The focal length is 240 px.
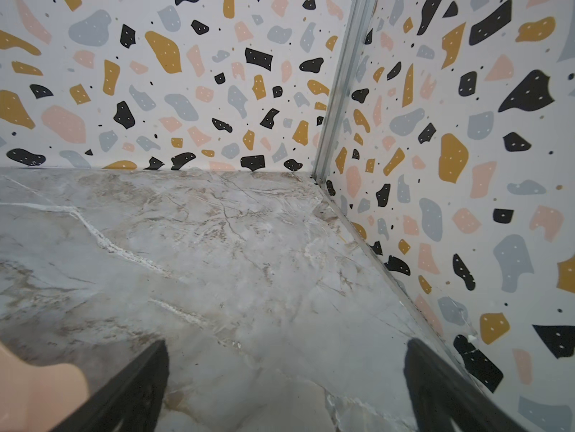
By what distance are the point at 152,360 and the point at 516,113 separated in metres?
0.373

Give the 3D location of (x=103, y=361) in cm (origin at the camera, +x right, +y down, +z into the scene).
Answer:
(-15.7, 11.6, 20.7)

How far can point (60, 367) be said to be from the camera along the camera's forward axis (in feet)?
0.472

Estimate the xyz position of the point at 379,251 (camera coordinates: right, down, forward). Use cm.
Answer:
(17.0, 6.1, 44.9)

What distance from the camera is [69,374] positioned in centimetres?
14.0

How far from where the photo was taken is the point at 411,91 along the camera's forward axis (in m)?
0.376

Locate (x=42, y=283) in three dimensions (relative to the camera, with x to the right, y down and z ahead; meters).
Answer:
(-0.252, 0.065, 0.249)

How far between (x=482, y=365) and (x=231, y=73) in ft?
1.839

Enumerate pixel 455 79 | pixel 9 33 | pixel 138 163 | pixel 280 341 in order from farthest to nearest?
pixel 138 163 > pixel 9 33 > pixel 455 79 > pixel 280 341

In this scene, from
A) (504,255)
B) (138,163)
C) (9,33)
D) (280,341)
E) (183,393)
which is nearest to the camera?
(183,393)

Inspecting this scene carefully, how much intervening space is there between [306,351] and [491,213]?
25.9 centimetres

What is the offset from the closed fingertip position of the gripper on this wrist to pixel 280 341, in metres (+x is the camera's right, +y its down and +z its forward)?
(-0.006, 0.070, 0.153)

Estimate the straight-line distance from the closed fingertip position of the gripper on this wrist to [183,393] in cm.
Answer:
16.0

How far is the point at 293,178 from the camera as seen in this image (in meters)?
0.536

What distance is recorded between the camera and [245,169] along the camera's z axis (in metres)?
0.560

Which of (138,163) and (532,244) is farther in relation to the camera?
(138,163)

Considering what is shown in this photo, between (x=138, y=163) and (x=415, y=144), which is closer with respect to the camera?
(x=415, y=144)

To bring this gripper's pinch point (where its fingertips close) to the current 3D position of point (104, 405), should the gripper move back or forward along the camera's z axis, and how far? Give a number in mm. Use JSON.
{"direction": "back", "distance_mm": 31}

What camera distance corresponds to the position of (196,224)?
36.1 cm

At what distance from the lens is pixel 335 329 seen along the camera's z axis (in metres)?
0.269

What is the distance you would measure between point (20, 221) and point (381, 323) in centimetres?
46.3

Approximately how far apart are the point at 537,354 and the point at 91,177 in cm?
63.6

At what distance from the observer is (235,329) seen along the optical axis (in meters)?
0.249

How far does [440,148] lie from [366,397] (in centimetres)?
30.4

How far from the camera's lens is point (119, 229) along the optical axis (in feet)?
1.072

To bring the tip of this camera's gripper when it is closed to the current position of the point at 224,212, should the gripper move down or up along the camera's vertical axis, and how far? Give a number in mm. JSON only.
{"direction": "up", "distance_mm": 54}

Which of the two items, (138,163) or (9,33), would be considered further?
(138,163)
